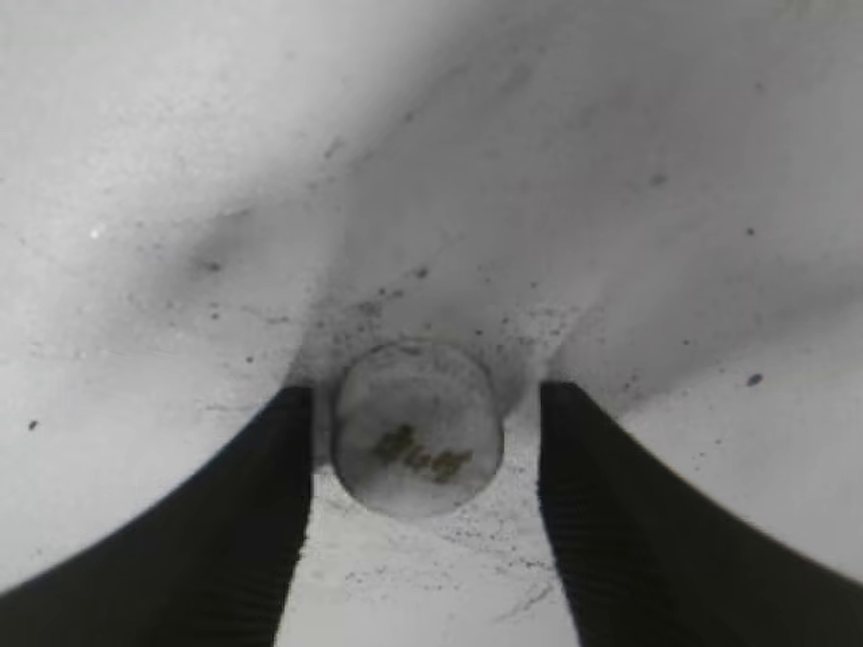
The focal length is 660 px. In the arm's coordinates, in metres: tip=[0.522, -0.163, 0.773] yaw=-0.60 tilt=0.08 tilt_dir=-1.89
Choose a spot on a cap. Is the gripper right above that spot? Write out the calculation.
Cap: pixel (415, 429)
Where the gripper would land: (428, 437)
Offset right in the picture: about -0.002 m
Offset up in the picture: about 0.012 m
Picture right, in the arm's axes = (cos(yaw), sin(yaw)) = (cos(-0.60), sin(-0.60)) = (0.825, -0.565)
Picture up, in the arm's axes = (-sin(yaw), cos(yaw)) = (0.565, 0.825)
Move = offset right * picture right + offset up * picture up = -0.002 * (0.825, -0.565) + 0.012 * (0.565, 0.825) = (0.005, 0.011) m
Target = tip + move = (0.522, -0.163) + (0.005, 0.011) = (0.527, -0.152) m
Length of the move = sqrt(0.005^2 + 0.011^2) = 0.012 m
Lined up (within 0.02 m)? 0.012 < 0.02, so yes
